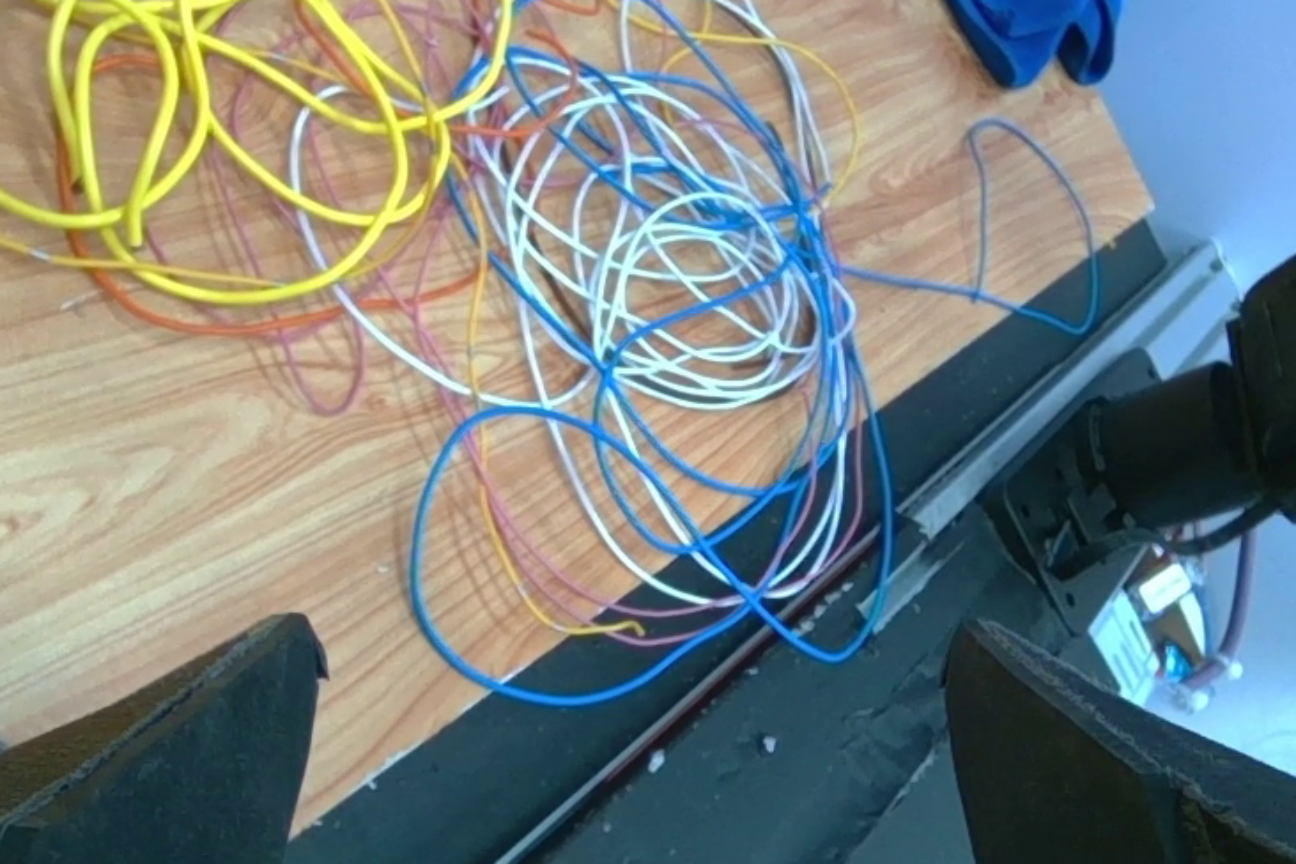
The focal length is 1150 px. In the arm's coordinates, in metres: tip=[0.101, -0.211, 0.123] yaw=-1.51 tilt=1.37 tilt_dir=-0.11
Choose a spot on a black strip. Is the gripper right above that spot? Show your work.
Black strip: at (418, 831)
Going straight down, the gripper lands at: (257, 787)
Gap right in the image ≈ 0.041 m
Gap up in the image ≈ -0.003 m
Image right, in the arm's axes = (cos(yaw), sin(yaw)) = (cos(-1.51), sin(-1.51)) = (0.061, -0.998)
Image up, in the arm's axes = (-sin(yaw), cos(yaw)) = (0.998, 0.061)
Move = gap right × image right + gap up × image up = 0.041 × (0.061, -0.998) + (-0.003) × (0.998, 0.061) = (0.000, -0.041) m
New position = tip + move = (0.101, -0.211) + (0.000, -0.041) = (0.101, -0.252) m
Distance to move = √(0.000² + (-0.041)²) = 0.041 m
Lined up (within 0.02 m)? 0.041 ≥ 0.02, so no
